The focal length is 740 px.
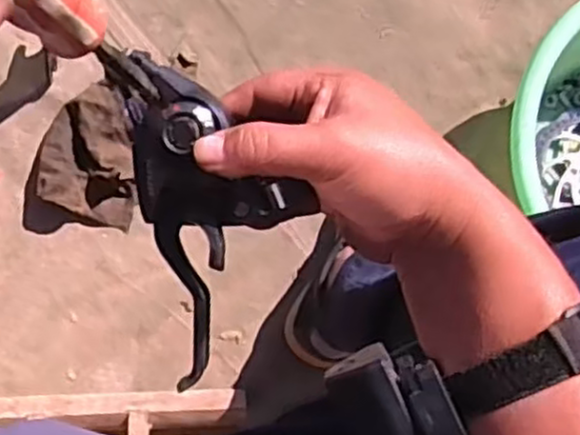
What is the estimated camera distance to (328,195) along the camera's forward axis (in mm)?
324

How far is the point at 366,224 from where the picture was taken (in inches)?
13.01

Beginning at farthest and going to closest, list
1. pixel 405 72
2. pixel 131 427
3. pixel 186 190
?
pixel 405 72 > pixel 131 427 > pixel 186 190

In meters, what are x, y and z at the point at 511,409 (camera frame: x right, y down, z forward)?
(0.091, 0.079, 0.305)

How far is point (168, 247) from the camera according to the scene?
35.9 cm

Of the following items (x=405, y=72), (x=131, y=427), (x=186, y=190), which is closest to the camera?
(x=186, y=190)

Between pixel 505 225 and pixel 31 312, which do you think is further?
pixel 31 312

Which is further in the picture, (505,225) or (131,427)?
(131,427)

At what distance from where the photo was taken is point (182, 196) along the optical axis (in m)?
0.347

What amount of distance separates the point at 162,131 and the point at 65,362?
1.629 ft

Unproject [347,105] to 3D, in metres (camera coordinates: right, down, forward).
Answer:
(0.026, -0.051, 0.334)

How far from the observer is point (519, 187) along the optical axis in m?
0.711

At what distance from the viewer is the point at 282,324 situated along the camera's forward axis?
2.602ft

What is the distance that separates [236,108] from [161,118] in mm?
45

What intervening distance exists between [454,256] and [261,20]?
1.819 ft

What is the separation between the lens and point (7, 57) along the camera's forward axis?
2.507 feet

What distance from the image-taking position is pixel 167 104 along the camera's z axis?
0.338 meters

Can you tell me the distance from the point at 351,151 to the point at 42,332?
54.7 centimetres

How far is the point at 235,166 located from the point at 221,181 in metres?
0.020

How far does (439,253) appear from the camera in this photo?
327 millimetres

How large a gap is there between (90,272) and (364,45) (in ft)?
1.276

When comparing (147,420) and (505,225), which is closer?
(505,225)

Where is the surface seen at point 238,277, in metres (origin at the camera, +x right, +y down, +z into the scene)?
(-0.054, 0.063, 0.770)
